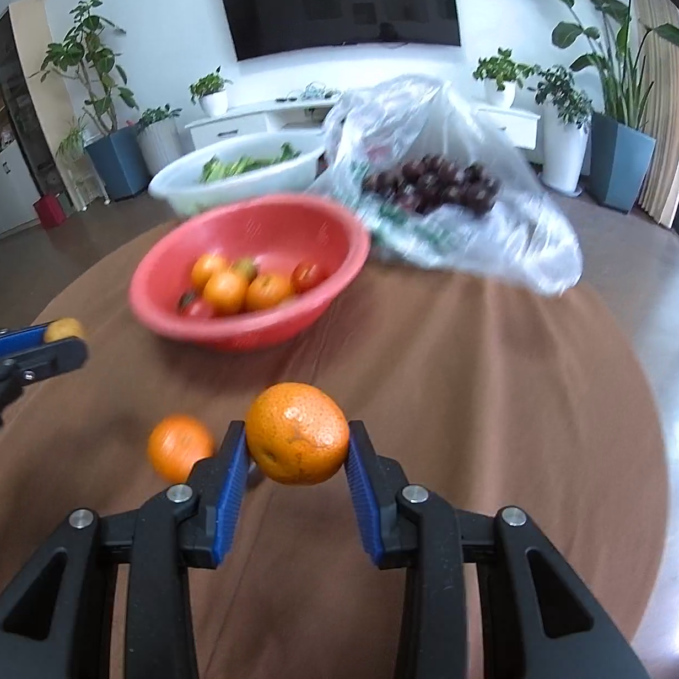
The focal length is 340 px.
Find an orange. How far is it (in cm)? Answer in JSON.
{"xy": [295, 429], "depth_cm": 10.2}
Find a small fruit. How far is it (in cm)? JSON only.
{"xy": [225, 289], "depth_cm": 26.7}
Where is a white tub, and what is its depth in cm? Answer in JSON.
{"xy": [305, 140], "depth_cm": 42.0}
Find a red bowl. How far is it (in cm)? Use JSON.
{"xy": [283, 230], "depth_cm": 32.6}
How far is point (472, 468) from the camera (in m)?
0.160
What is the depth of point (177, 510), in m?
0.068
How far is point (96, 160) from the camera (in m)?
1.918
